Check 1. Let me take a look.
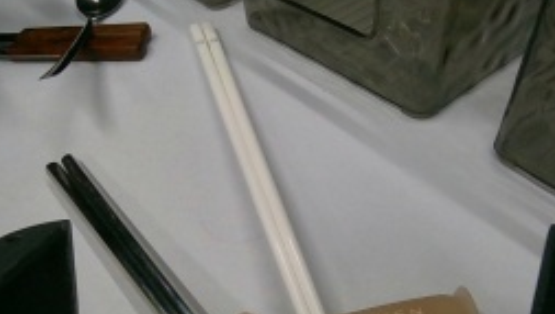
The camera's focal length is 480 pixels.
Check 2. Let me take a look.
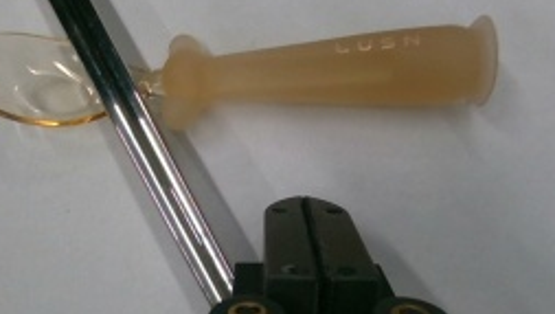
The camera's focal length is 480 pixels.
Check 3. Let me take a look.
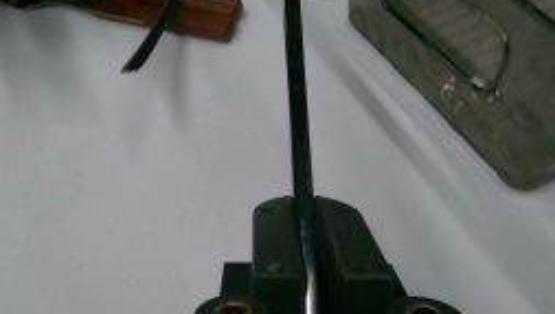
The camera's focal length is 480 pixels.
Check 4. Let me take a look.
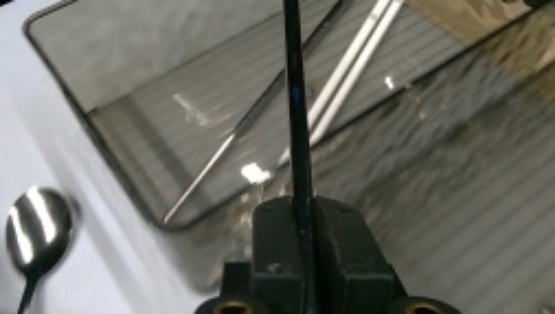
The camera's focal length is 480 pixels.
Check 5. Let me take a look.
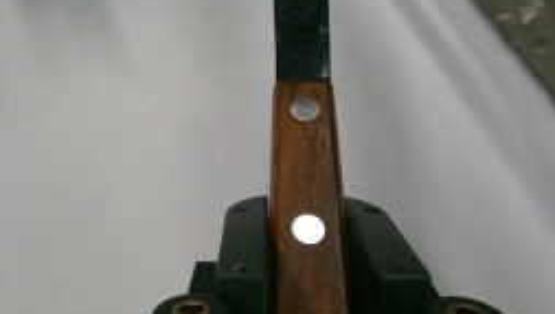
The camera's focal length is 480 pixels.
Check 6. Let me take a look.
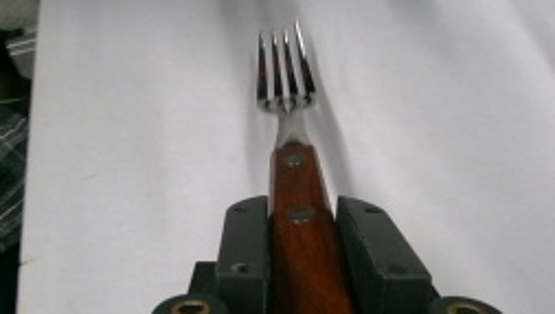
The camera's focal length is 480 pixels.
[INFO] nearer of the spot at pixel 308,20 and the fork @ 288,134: fork @ 288,134
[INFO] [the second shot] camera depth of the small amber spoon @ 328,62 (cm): 11.5
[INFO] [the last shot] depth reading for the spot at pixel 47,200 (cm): 20.6
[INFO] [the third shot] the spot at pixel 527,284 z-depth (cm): 18.7
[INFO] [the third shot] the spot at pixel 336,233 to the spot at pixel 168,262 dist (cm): 13.6
